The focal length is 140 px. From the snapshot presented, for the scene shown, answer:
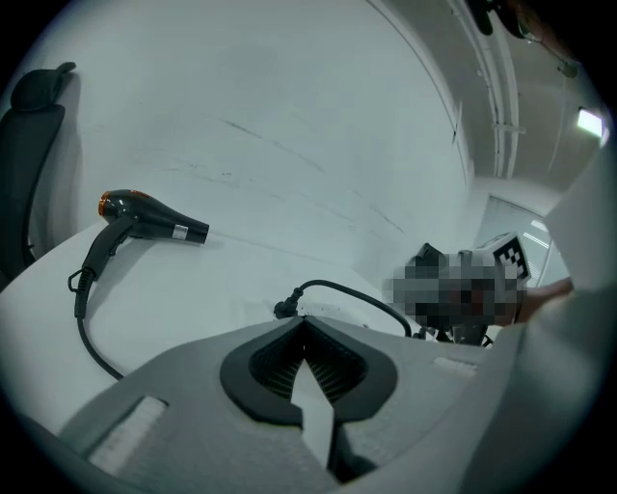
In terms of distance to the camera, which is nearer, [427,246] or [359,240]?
[359,240]

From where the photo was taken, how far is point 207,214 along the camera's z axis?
0.357 m

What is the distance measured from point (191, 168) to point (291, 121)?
306 millimetres

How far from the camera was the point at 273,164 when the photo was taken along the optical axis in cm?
38.0

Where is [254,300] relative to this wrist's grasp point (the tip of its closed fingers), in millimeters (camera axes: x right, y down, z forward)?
(-98, 41, 121)

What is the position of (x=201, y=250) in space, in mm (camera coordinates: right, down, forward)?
(-236, 11, 280)

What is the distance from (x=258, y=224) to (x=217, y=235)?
127 millimetres

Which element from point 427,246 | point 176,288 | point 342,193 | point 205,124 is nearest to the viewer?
point 176,288

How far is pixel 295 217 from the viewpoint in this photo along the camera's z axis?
47.6 cm

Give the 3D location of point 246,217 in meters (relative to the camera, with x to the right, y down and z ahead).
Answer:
(-0.182, -0.083, 0.409)

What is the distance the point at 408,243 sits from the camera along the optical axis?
2.927 ft

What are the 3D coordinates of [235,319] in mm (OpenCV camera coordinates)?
(-100, 104, 178)

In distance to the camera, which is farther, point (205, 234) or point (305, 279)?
point (305, 279)

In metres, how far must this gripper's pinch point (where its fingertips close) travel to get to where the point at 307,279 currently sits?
0.286

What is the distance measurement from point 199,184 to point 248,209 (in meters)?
0.153

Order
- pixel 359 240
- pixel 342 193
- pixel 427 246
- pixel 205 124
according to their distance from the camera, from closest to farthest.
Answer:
pixel 205 124 → pixel 342 193 → pixel 359 240 → pixel 427 246

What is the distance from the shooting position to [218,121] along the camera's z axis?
270 mm

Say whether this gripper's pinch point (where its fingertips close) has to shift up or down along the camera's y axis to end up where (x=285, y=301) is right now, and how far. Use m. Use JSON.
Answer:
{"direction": "down", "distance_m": 0.021}

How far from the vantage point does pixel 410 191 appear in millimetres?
692

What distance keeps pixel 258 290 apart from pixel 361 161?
1.817 ft

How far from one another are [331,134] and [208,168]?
0.385 m

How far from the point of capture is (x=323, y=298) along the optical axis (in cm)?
33.3

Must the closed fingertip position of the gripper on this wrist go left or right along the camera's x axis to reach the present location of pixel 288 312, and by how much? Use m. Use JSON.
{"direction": "left", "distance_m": 0.033}

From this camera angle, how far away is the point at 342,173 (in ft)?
1.579

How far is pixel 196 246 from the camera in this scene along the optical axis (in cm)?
28.4

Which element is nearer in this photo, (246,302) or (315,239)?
(246,302)

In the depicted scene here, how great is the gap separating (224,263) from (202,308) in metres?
0.130
